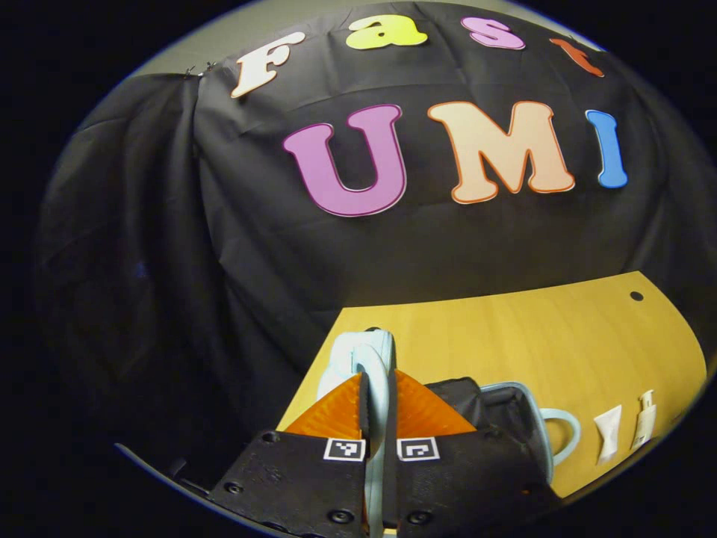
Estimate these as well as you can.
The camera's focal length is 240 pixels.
[request] Ranking the point at (522,199) and the point at (351,314) by distance from the camera, which comes out farther?
[reply] point at (351,314)
[request] With the point at (414,134) as zero, what's the depth of the point at (240,202) in centimeters? Just the number.
[reply] 20.6
[request] Farther one, the table @ (524,336) or the point at (393,440)?
[reply] table @ (524,336)
[request] Distance, the point at (429,339) to the table @ (524,336) in centimeters? Just the number.
[reply] 22.9
[request] Compute the depth of the point at (429,339) in camera coordinates. In centimeters, please. Just the number.
[reply] 52.1
